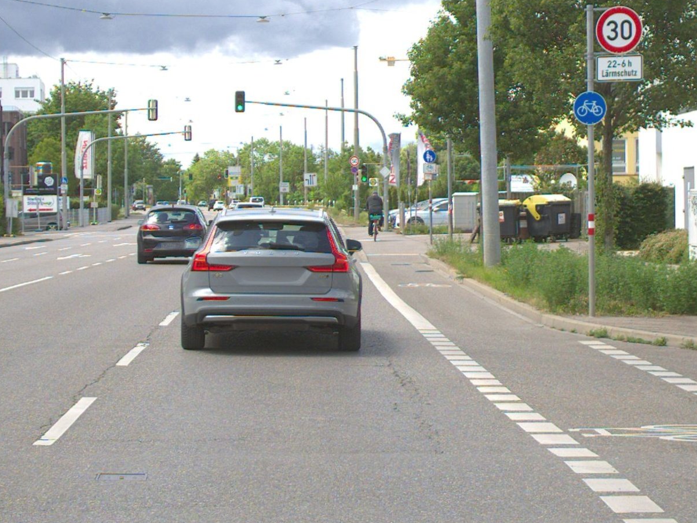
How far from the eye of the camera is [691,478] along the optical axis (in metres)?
11.0

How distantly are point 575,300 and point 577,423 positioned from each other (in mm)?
12694

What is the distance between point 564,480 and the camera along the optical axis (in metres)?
10.9

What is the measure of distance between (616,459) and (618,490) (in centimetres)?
108

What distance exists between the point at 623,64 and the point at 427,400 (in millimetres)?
10712

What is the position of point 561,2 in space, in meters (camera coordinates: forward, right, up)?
(28.37, 3.03, 3.68)

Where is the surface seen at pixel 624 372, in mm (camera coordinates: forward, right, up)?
(18000, 2493, -994)

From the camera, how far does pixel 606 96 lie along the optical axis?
82.3 ft

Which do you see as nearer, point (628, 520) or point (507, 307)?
point (628, 520)

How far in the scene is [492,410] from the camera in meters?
14.5

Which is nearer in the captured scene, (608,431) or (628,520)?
(628,520)

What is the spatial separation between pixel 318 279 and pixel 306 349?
1297 mm

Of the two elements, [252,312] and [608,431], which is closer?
[608,431]

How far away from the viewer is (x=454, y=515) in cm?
979

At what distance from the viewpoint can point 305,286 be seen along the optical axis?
19.2 metres

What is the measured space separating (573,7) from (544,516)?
64.8 ft

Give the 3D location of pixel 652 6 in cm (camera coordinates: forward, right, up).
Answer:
(2801, 428, 357)

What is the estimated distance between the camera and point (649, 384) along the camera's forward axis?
16657 mm

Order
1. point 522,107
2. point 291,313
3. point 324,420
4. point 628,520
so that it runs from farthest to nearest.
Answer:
1. point 522,107
2. point 291,313
3. point 324,420
4. point 628,520

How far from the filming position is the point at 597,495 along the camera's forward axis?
1030 cm

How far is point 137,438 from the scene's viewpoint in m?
12.7

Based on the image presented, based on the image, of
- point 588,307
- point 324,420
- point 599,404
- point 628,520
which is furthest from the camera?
point 588,307

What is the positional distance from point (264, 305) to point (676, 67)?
13.1 meters
